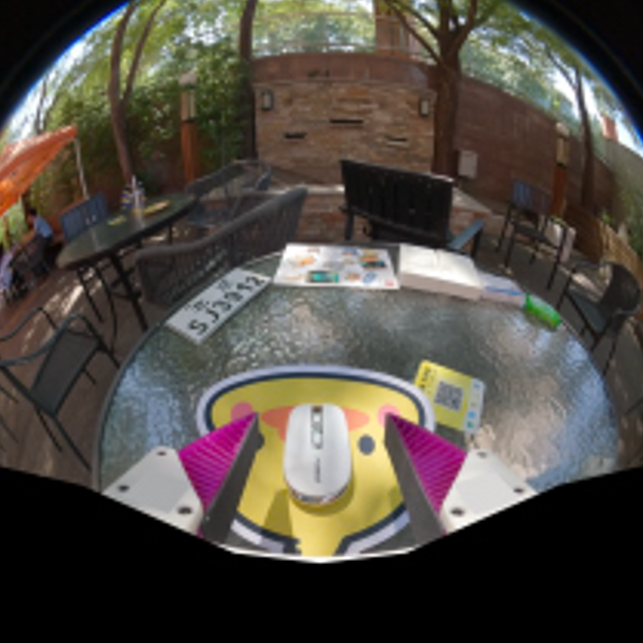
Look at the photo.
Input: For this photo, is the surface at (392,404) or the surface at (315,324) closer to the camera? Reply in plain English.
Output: The closer one is the surface at (392,404).
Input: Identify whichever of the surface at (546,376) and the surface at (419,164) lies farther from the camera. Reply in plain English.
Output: The farther one is the surface at (419,164).
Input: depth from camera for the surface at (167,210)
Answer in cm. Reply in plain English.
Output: It's 90.4 centimeters away.
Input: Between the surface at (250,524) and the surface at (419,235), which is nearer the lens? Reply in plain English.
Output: Looks like the surface at (250,524).
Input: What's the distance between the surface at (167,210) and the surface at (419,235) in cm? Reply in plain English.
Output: approx 100.6 centimeters
